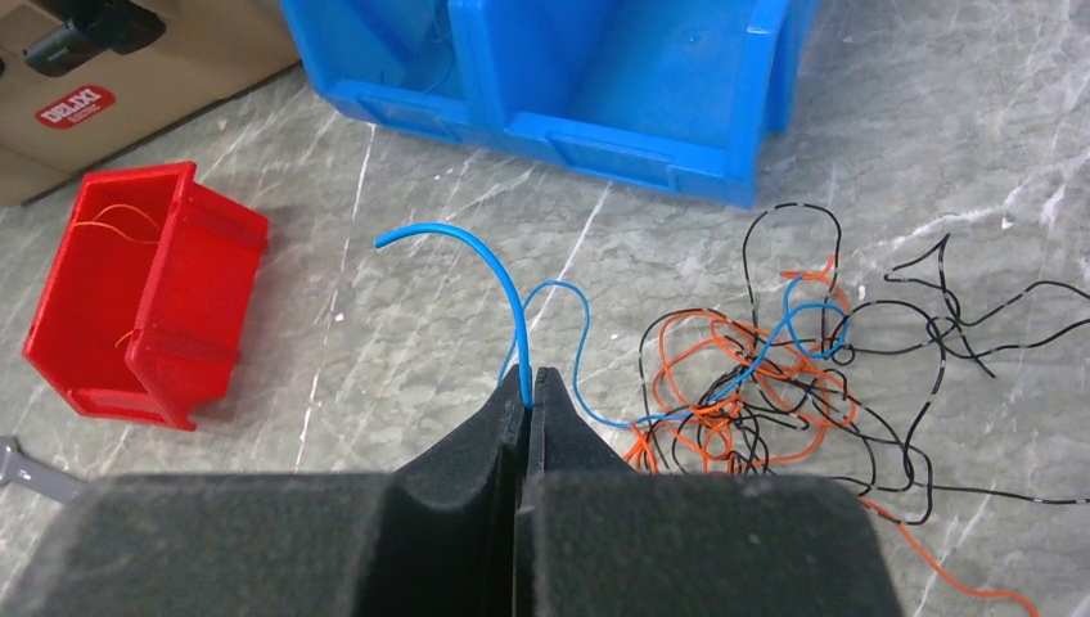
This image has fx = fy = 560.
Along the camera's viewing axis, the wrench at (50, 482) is 0.451 meters out.
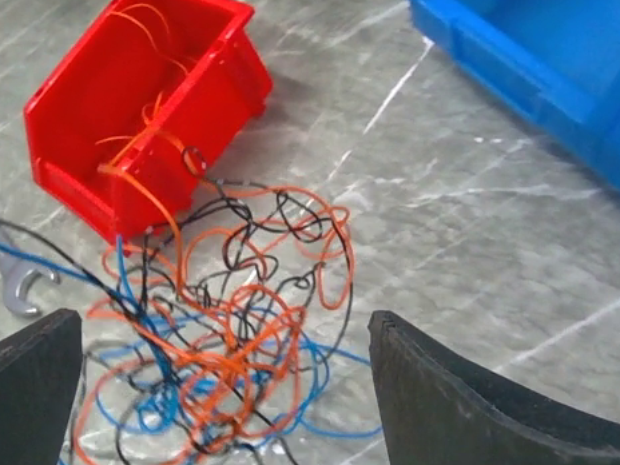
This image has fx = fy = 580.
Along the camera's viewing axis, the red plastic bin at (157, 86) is 0.484 meters out.
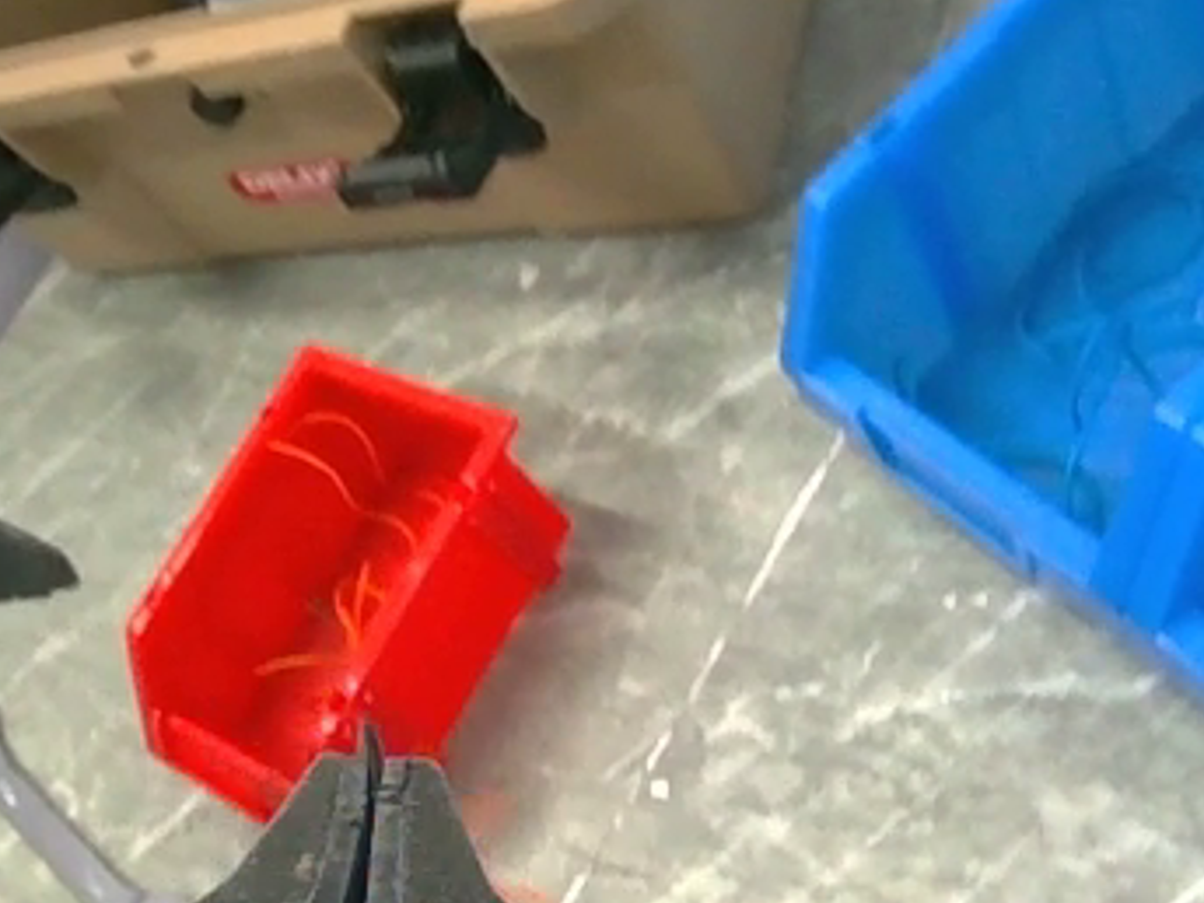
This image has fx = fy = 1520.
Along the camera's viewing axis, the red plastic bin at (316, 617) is 0.668 meters out.
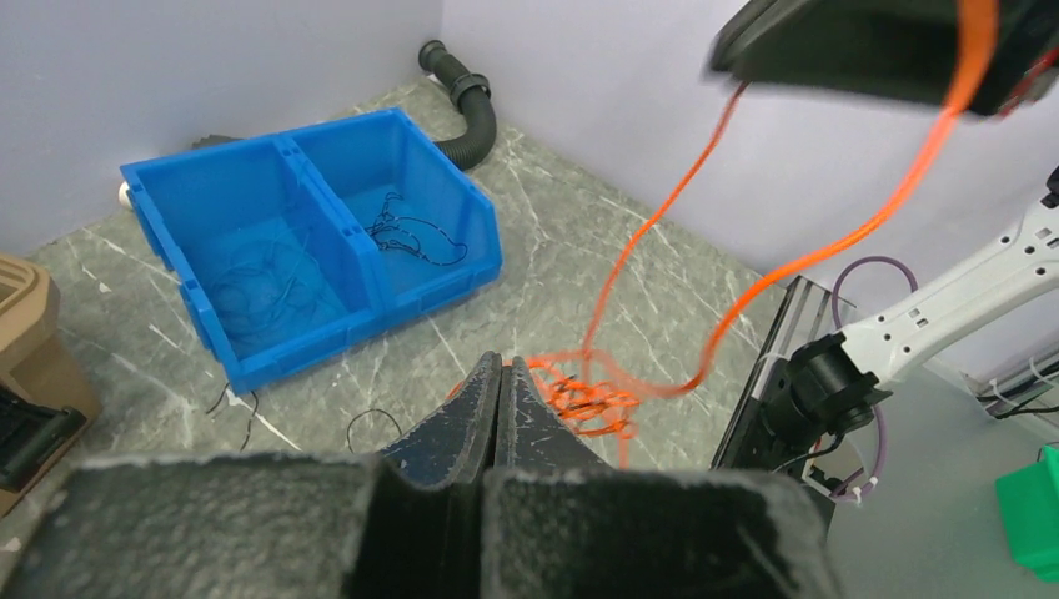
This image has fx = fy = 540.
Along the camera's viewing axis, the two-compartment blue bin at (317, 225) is 0.569 meters out.
